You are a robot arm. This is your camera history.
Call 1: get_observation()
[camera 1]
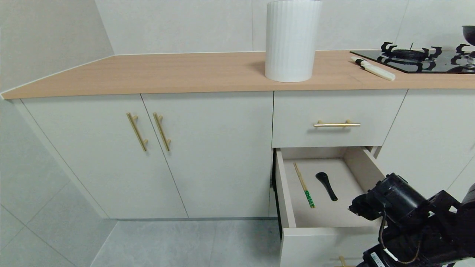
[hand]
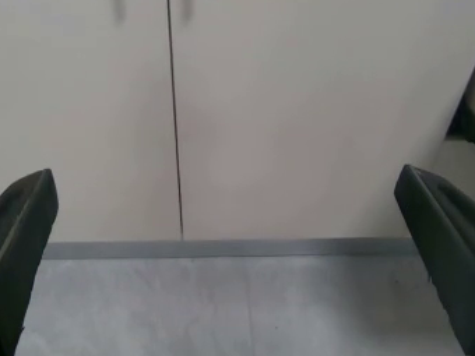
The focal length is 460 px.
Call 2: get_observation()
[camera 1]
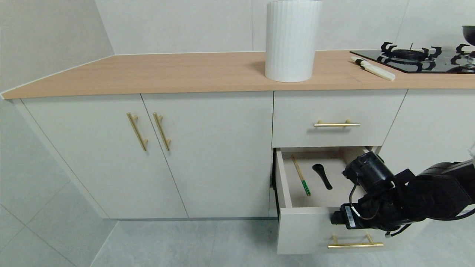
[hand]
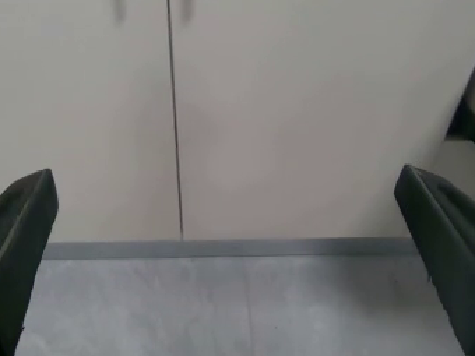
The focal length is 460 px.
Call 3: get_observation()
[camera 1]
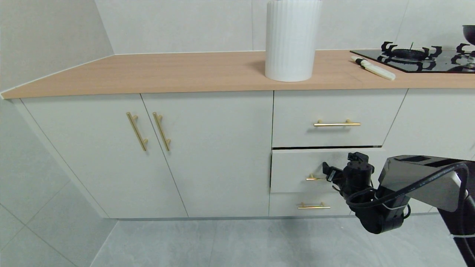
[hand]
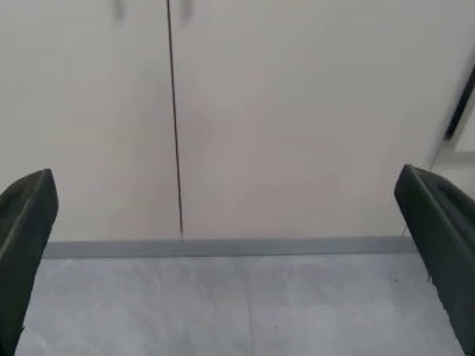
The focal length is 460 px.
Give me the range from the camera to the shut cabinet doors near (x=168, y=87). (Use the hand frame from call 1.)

0.648 m

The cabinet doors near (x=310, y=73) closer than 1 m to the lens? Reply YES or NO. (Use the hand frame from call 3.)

YES

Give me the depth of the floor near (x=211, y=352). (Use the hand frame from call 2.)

0.830 m

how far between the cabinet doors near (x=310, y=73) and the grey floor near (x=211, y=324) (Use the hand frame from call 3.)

0.507 m

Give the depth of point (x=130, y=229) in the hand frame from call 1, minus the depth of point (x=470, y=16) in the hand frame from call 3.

0.213 m

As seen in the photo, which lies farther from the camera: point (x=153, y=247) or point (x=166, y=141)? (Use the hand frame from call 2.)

Point (x=153, y=247)

